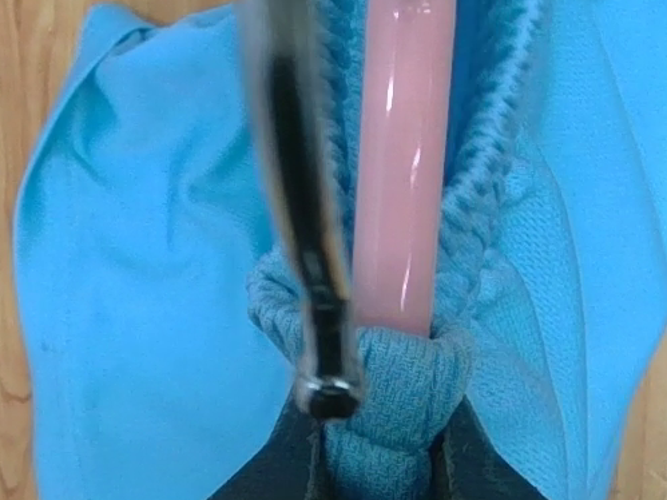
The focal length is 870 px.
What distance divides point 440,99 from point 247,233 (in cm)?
21.6

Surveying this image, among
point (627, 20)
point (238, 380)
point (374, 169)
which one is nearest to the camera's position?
point (374, 169)

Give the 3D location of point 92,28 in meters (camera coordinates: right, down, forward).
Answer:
(-0.090, -0.083, 0.337)

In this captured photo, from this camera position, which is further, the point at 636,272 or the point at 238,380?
the point at 238,380

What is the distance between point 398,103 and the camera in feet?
0.379

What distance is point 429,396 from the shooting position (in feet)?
0.367

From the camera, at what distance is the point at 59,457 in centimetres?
35.5

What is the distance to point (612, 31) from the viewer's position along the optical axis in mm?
256

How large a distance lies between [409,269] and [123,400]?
25.2 centimetres

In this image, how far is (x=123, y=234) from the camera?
34.3 cm

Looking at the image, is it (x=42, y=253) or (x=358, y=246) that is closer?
(x=358, y=246)

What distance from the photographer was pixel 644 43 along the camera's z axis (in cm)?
25.7

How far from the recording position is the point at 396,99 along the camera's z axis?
0.115m

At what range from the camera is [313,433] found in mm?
114

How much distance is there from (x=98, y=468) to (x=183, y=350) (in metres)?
0.060

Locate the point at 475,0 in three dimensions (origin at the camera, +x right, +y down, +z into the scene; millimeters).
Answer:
(23, -40, 141)

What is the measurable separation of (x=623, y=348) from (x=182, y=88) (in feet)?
0.593

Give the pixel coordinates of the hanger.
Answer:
(405, 161)
